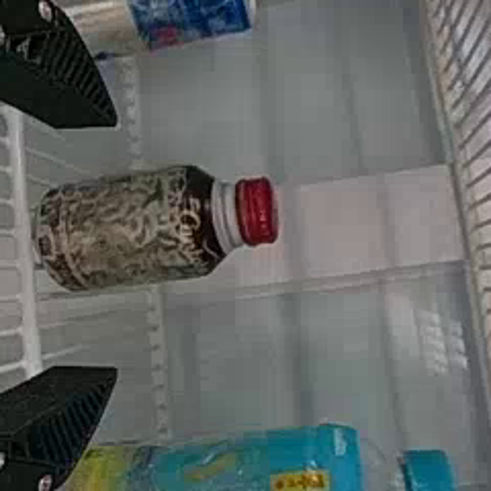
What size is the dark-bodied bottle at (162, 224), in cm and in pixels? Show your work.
Real size: about 12.9 cm
Opposite edges: (36, 242), (275, 209)
Size in the image = sqrt((275 - 36)^2 + (242 - 209)^2) = 241 px
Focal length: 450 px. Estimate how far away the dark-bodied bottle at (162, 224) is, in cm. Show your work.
Depth = focal length * real size / size in the image = 450 * 12.9 / 241 = 24.1 cm
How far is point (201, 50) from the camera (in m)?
0.424
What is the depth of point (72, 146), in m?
0.312
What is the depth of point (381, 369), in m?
0.384
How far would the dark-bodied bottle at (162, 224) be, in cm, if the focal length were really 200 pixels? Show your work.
Depth = focal length * real size / size in the image = 200 * 12.9 / 241 = 10.7 cm
